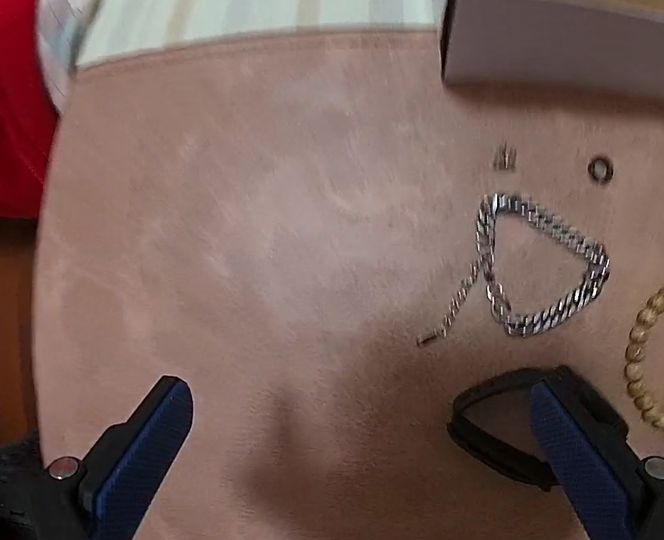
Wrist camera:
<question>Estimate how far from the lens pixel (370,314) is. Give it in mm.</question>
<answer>I'd say 177 mm.</answer>
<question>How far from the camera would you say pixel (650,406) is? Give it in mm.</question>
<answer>Somewhere near 150 mm.</answer>
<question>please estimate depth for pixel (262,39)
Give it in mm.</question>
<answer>Looks like 199 mm.</answer>
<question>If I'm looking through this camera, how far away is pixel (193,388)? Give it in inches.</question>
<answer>Approximately 7.3 in.</answer>
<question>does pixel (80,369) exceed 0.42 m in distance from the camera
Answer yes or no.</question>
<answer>no</answer>
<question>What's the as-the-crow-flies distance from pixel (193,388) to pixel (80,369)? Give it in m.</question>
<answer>About 0.074 m.</answer>
